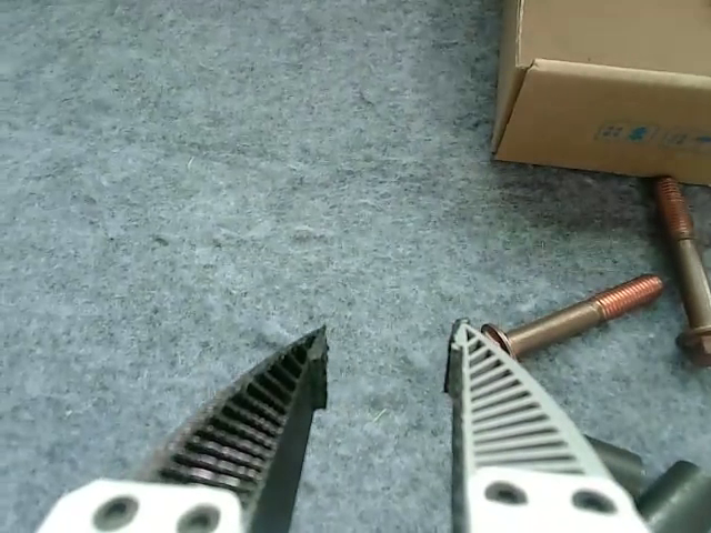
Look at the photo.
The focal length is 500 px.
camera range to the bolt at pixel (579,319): 17.5cm
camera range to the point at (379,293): 19.3cm
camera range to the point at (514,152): 20.3cm
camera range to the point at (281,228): 20.8cm
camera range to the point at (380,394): 17.8cm
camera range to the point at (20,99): 25.2cm
